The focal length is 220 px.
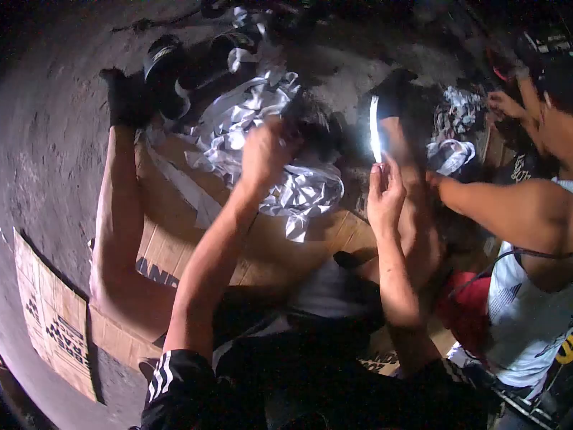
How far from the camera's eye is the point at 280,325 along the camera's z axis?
44.4cm

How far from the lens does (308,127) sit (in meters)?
0.553

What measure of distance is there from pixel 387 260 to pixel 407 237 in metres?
0.141

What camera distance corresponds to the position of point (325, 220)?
0.570 metres

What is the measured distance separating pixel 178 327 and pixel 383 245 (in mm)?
377

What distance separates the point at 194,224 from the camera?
51.3 centimetres

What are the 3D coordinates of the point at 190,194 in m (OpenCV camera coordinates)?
(-0.234, -0.051, 0.502)

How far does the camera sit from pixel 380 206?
1.231 feet

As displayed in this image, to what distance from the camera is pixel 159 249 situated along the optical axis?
19.99 inches

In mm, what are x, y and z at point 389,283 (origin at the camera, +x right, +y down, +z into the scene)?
(196, 131, 374)

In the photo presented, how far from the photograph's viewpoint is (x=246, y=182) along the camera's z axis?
0.347 m

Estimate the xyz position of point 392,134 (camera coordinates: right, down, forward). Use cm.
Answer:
(28.8, -22.1, 52.2)

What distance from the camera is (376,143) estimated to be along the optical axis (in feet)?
1.302

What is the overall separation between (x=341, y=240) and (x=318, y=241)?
0.229 feet

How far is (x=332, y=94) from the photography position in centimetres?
56.0
